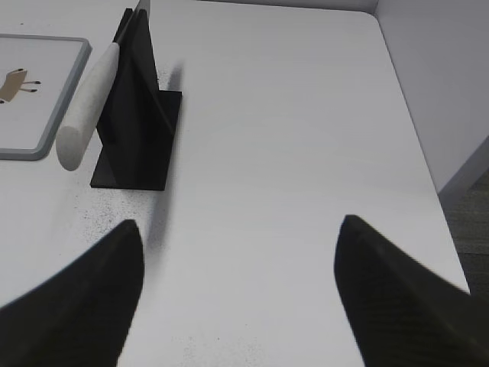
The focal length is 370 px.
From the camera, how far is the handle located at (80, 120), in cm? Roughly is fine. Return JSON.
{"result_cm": 26}
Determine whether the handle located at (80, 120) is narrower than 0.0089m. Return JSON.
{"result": false}
